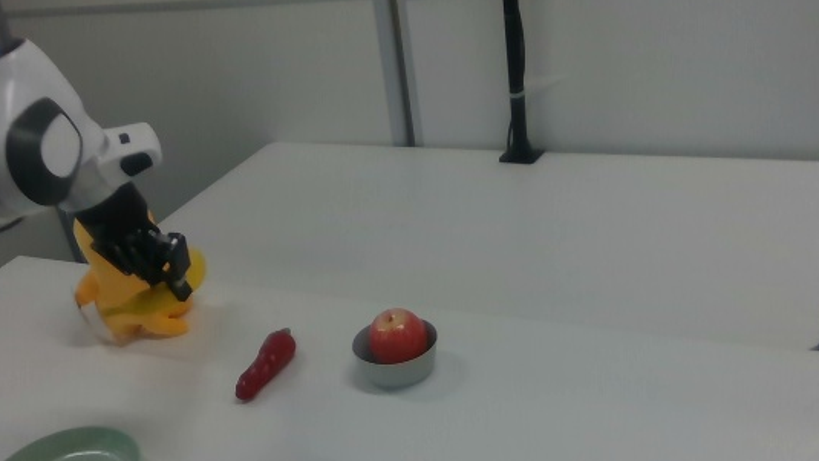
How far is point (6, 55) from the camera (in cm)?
89.4
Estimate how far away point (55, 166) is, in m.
0.89
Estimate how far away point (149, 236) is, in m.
1.07
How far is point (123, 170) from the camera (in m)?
1.00
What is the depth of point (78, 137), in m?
0.93
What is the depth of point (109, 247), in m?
1.13
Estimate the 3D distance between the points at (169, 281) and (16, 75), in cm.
30.7
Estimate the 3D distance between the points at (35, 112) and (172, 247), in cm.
22.4
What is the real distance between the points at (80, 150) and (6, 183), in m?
0.09
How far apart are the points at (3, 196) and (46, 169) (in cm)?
4.8
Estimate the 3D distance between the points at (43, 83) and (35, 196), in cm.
12.3
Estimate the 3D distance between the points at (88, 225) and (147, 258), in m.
0.08
